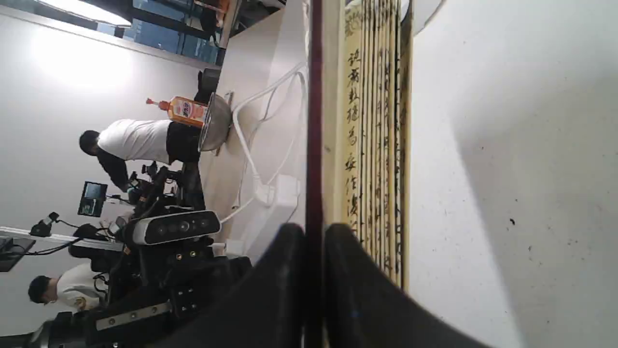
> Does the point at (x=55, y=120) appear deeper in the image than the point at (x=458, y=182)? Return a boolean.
true
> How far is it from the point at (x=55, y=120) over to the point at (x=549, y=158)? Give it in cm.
377.3 cm
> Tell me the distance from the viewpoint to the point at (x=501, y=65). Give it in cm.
29.8 cm
